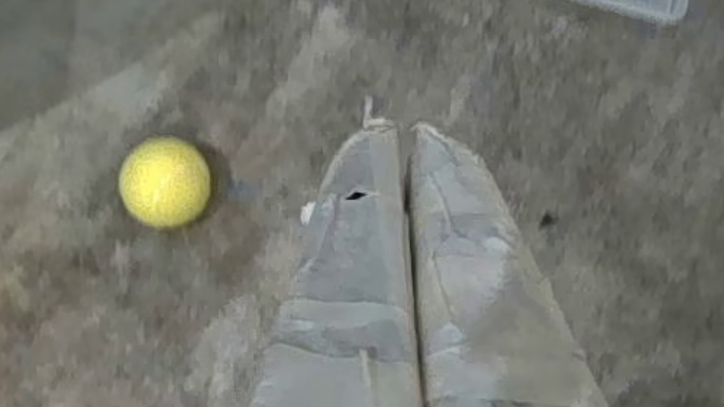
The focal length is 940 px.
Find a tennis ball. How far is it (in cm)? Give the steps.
Pixel: (167, 180)
Opposite edges: (165, 136), (165, 228)
Apparent size = 228 - 136 = 92 px
Physical size ≈ 6.7 cm
Distance = focal length * physical size / apparent size = 940 * 6.7 / 92 = 68.5 cm
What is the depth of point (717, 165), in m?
0.75
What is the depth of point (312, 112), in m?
0.76
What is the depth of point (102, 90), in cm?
75.8
